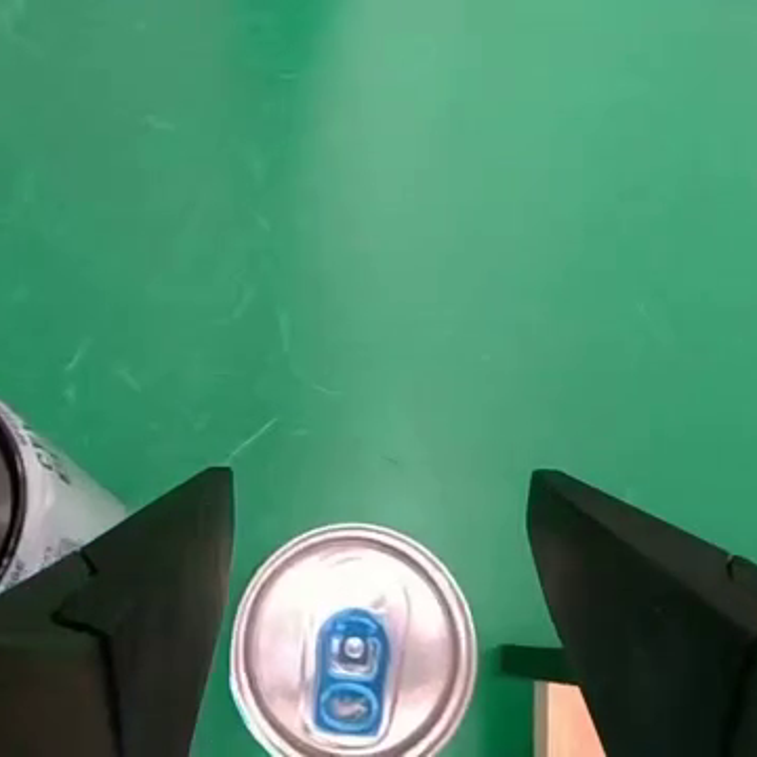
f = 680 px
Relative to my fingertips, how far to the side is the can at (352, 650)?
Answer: left by 0.4 centimetres
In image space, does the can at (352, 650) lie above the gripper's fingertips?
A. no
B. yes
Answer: A.
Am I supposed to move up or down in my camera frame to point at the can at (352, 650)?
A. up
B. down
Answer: B.
